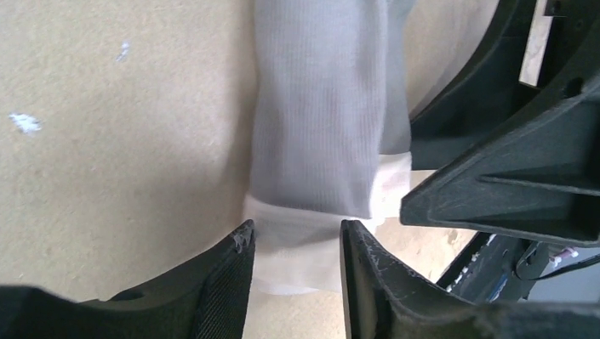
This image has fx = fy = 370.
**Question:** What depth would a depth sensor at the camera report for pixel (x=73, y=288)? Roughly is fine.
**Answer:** 135 mm from the camera.

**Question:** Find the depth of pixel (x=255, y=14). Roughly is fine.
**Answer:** Close to 149 mm.

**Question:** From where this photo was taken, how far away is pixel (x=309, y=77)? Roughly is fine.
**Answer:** Its depth is about 149 mm.

